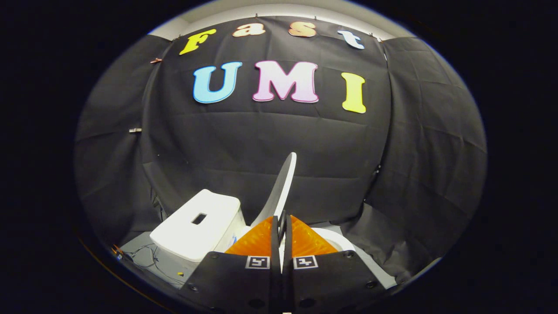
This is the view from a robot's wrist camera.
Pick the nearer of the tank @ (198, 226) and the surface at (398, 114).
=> tank @ (198, 226)
